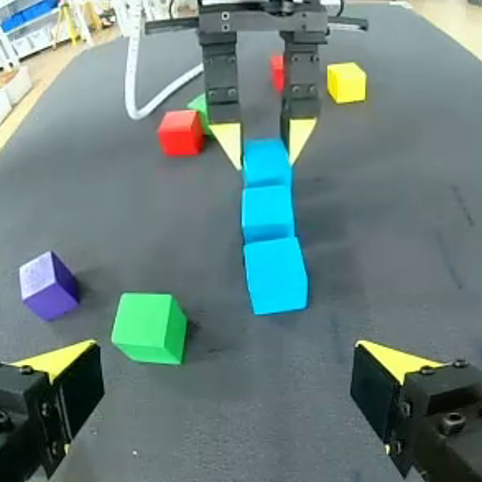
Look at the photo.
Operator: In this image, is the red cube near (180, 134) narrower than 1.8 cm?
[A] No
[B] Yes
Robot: A
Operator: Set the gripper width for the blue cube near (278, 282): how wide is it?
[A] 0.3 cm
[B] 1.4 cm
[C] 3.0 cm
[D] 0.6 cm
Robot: C
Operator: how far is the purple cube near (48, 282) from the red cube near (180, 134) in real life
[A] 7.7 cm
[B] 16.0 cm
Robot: B
